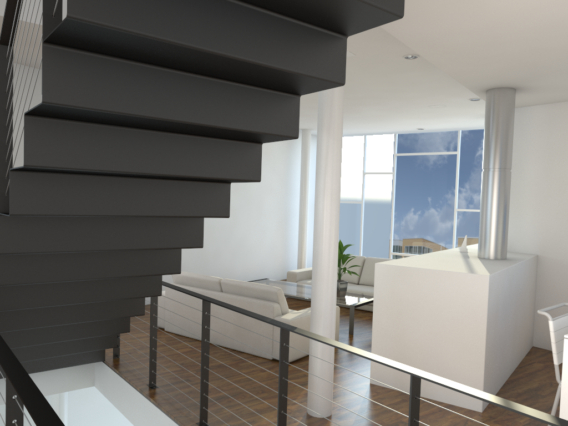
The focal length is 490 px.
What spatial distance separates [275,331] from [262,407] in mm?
904

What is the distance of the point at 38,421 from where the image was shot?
116 cm

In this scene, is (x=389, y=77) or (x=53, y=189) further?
(x=389, y=77)

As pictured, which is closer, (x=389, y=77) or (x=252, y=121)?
(x=252, y=121)

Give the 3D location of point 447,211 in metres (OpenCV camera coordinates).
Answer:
(2.50, -0.22, 7.52)

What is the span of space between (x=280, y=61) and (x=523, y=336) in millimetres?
3546

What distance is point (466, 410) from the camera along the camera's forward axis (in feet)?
9.92

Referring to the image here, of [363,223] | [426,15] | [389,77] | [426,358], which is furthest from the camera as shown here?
[363,223]

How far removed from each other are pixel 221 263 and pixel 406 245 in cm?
308

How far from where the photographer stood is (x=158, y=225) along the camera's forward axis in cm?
237

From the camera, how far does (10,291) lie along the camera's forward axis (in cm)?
243

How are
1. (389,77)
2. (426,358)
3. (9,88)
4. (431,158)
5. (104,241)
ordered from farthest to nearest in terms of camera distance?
(431,158) > (389,77) > (426,358) > (104,241) > (9,88)

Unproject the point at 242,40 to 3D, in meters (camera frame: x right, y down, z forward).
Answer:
(-0.12, -0.55, 1.45)

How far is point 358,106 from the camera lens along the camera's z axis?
5.80 m

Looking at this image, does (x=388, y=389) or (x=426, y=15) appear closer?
(x=426, y=15)

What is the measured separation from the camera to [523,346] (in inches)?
162

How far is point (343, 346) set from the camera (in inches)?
72.9

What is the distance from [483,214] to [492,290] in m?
1.07

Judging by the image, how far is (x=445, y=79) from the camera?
175 inches

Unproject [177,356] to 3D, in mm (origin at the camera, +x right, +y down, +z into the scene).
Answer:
(-843, 1031, 3883)

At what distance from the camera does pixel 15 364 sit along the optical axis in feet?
5.04

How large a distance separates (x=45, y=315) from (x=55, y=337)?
0.34 metres

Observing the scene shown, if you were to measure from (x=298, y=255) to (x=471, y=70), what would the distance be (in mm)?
4822
